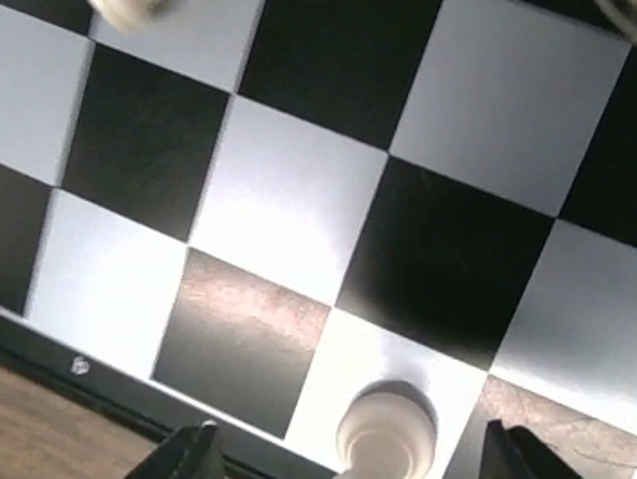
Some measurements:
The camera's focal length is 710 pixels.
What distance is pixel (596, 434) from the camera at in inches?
5.0 in or so.

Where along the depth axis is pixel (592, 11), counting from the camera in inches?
It's 4.4 in away.

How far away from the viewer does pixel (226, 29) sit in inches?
About 5.1 in from the camera.

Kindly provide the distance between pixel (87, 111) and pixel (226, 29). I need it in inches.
Somewhere around 1.3 in.

